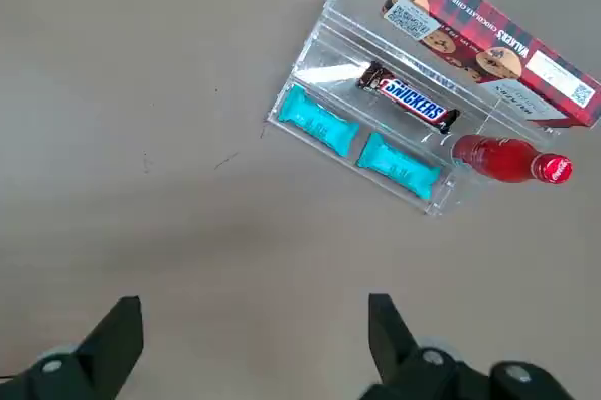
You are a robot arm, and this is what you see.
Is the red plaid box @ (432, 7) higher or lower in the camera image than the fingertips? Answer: Higher
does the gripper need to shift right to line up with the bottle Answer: Yes
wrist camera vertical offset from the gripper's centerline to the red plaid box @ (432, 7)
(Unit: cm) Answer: up by 18
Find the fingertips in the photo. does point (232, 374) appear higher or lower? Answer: Lower
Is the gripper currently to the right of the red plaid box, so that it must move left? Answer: No
